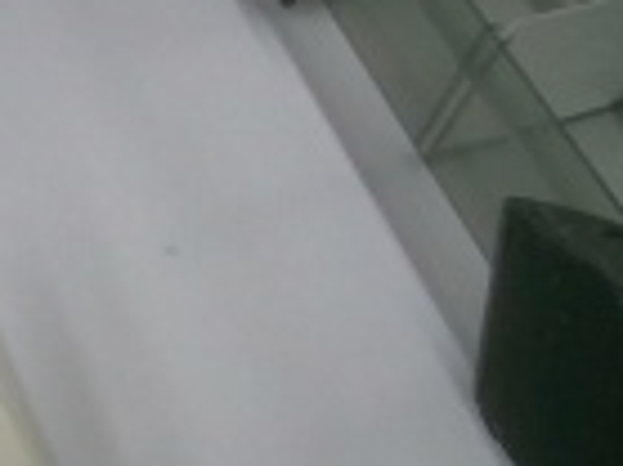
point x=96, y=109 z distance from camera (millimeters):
207
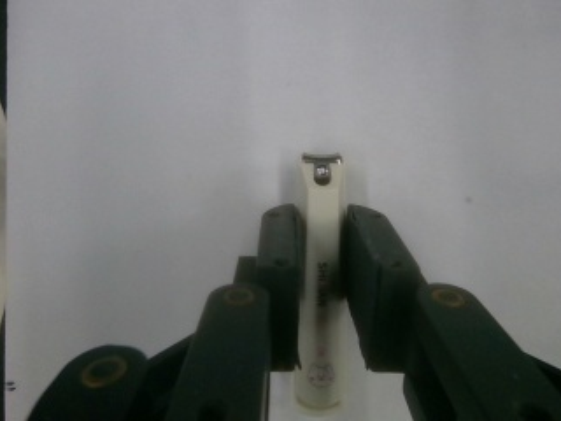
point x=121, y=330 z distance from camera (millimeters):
121
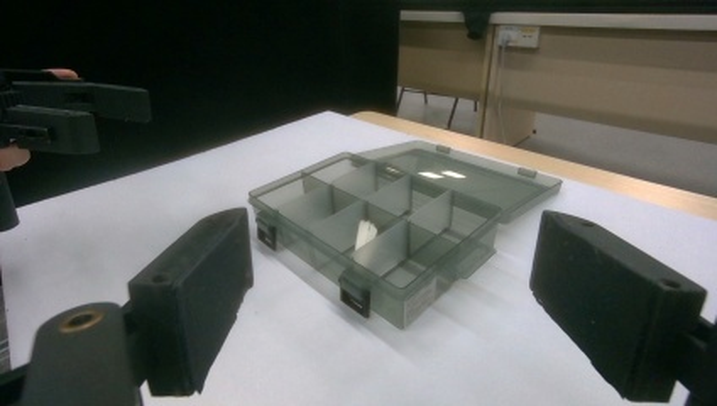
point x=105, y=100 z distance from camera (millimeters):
279
